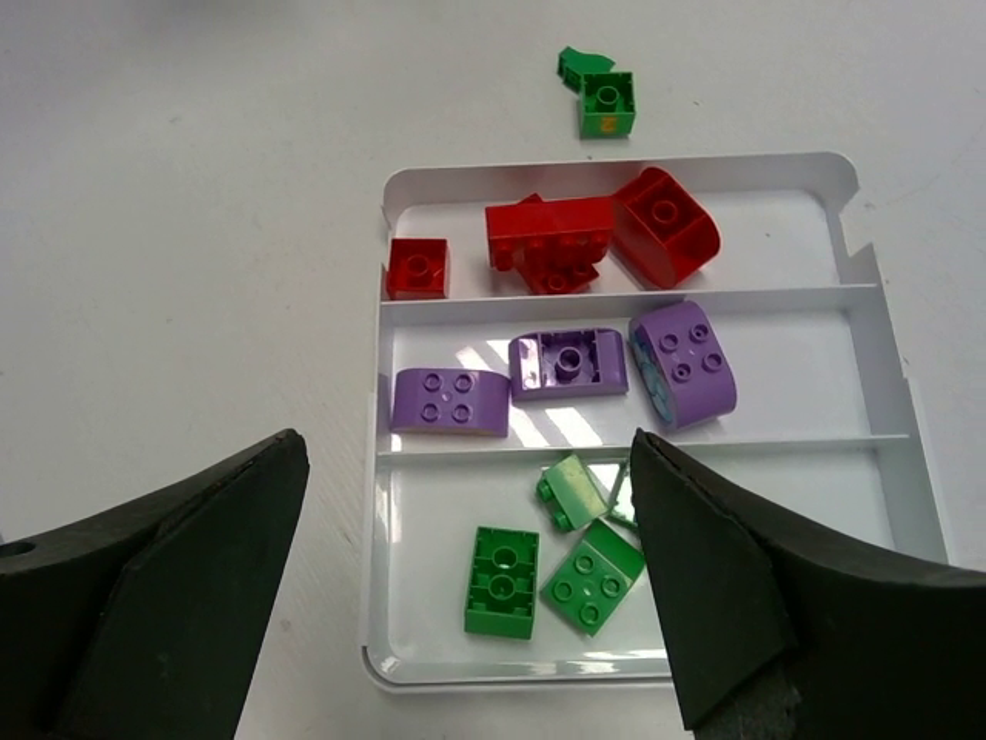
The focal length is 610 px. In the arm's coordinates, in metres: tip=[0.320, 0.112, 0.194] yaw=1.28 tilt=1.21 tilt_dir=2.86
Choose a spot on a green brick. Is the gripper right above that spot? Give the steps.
Green brick: at (570, 494)
Going straight down, the gripper lands at: (487, 515)
Offset right in the picture ≈ 0.041 m
Offset up in the picture ≈ 0.007 m
Picture right, in the arm's axes = (cos(yaw), sin(yaw)) = (cos(1.28), sin(1.28)) = (0.287, 0.958)
Picture up, in the arm's axes = (-sin(yaw), cos(yaw)) = (-0.958, 0.287)
Move = offset right * picture right + offset up * picture up = 0.041 * (0.287, 0.958) + 0.007 * (-0.958, 0.287) = (0.005, 0.041) m
New position = tip + move = (0.320, 0.112) + (0.005, 0.041) = (0.325, 0.153) m
Length of the move = sqrt(0.005^2 + 0.041^2) = 0.041 m
Lined up (within 0.02 m)? 0.041 >= 0.02, so no
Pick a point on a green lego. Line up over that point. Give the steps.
Green lego: at (504, 555)
Going straight down, the gripper lands at: (487, 515)
Offset right in the picture ≈ 0.009 m
Offset up in the picture ≈ -0.021 m
Picture right, in the arm's axes = (cos(yaw), sin(yaw)) = (cos(1.28), sin(1.28)) = (0.287, 0.958)
Picture up, in the arm's axes = (-sin(yaw), cos(yaw)) = (-0.958, 0.287)
Move = offset right * picture right + offset up * picture up = 0.009 * (0.287, 0.958) + (-0.021) * (-0.958, 0.287) = (0.023, 0.003) m
New position = tip + move = (0.320, 0.112) + (0.023, 0.003) = (0.343, 0.115) m
Length of the move = sqrt(0.023^2 + 0.003^2) = 0.023 m
Lined up to begin with (within 0.02 m)? 0.023 >= 0.02, so no
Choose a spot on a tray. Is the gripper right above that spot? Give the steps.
Tray: at (820, 435)
Going straight down, the gripper lands at: (487, 515)
Offset right in the picture ≈ 0.179 m
Offset up in the picture ≈ 0.041 m
Picture right, in the arm's axes = (cos(yaw), sin(yaw)) = (cos(1.28), sin(1.28)) = (0.287, 0.958)
Picture up, in the arm's axes = (-sin(yaw), cos(yaw)) = (-0.958, 0.287)
Move = offset right * picture right + offset up * picture up = 0.179 * (0.287, 0.958) + 0.041 * (-0.958, 0.287) = (0.012, 0.183) m
New position = tip + move = (0.320, 0.112) + (0.012, 0.183) = (0.332, 0.295) m
Length of the move = sqrt(0.012^2 + 0.183^2) = 0.183 m
Lined up (within 0.02 m)? 0.183 >= 0.02, so no
